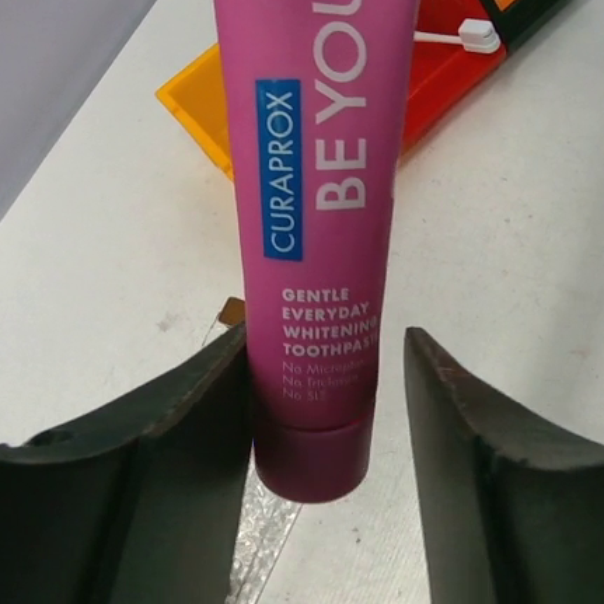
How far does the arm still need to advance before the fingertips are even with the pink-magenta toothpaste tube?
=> 0.009 m
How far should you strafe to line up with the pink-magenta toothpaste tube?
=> 0.001 m left
